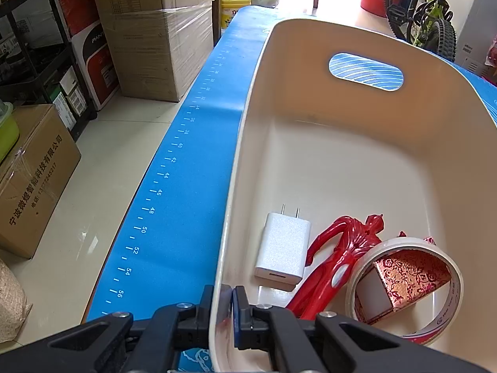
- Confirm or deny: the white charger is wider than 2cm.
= Yes.
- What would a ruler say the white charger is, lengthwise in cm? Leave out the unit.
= 5.0
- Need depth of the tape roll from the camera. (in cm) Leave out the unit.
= 16.0
